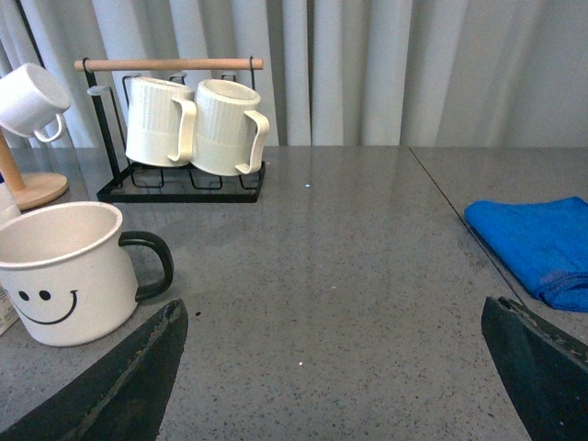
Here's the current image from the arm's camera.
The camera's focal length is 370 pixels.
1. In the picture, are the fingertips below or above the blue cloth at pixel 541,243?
below
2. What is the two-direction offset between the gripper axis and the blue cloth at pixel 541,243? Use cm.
right 24.8cm / down 13.5cm
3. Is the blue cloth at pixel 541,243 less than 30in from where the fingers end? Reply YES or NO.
YES
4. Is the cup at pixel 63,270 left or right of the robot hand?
left
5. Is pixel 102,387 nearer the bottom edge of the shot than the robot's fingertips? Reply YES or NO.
YES
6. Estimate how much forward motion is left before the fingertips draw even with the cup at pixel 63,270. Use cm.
12.3cm
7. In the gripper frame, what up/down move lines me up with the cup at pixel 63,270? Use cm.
down 8.2cm
